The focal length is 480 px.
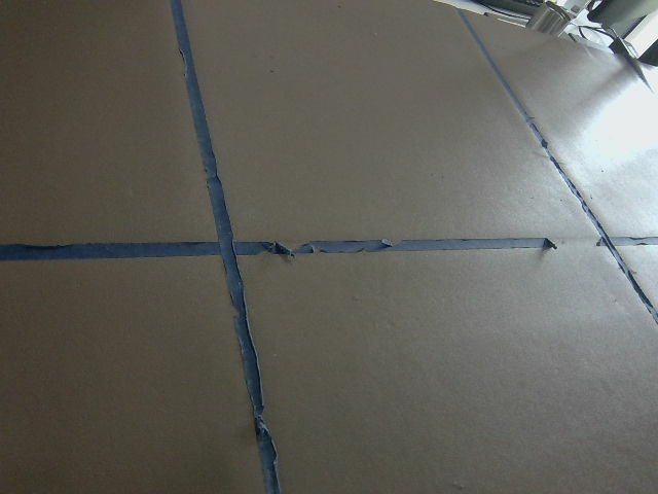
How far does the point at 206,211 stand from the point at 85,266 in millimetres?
81

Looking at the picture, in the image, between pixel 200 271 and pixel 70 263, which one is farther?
pixel 200 271

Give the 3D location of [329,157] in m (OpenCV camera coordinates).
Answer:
(0.000, -0.075, 0.392)

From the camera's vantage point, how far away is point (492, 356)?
34.1cm

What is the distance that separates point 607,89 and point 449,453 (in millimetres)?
697

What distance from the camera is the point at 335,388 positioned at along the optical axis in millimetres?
279

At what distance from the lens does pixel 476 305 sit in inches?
14.34

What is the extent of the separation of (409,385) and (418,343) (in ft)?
0.106

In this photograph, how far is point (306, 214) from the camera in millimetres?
347

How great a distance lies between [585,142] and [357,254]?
1.385 ft

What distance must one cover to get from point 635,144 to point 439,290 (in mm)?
498

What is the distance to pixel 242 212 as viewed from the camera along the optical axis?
32.5cm

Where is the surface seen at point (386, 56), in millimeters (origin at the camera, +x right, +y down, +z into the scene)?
(62, -212, 525)

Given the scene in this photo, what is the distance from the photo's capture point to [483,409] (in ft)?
1.025

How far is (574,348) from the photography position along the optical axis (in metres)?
0.380

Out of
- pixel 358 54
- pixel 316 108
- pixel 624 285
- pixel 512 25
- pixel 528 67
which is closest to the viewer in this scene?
pixel 316 108

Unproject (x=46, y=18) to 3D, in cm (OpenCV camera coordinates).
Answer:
(-21.0, -17.2, 35.4)

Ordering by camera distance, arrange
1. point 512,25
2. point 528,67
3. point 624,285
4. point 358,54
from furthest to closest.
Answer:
point 512,25 → point 528,67 → point 358,54 → point 624,285

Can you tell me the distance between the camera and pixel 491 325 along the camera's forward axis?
35.8 cm

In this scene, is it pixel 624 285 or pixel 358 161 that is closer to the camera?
pixel 358 161

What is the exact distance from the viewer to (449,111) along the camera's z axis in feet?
1.678

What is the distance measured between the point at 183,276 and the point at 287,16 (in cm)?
33.1

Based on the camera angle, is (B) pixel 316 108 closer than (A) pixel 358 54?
Yes
